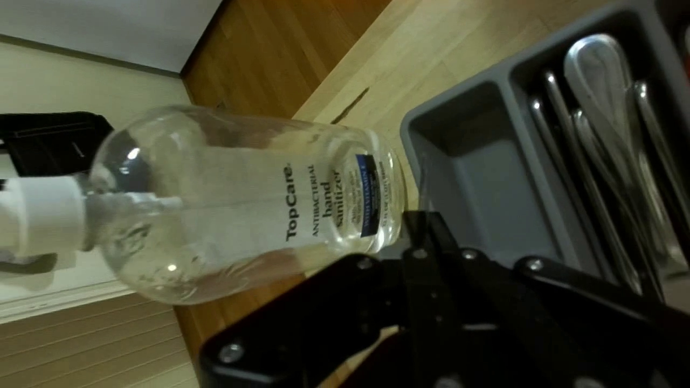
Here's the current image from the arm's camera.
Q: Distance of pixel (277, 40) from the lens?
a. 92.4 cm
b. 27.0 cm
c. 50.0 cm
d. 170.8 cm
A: d
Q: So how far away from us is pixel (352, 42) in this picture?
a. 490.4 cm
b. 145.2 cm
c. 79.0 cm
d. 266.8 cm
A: b
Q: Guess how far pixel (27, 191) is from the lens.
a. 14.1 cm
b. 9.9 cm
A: a
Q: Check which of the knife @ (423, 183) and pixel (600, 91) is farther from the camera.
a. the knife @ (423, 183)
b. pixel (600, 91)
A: a
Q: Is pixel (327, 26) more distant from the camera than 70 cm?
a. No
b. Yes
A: b
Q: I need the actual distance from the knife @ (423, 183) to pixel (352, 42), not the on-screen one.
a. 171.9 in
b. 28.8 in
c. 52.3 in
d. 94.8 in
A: c
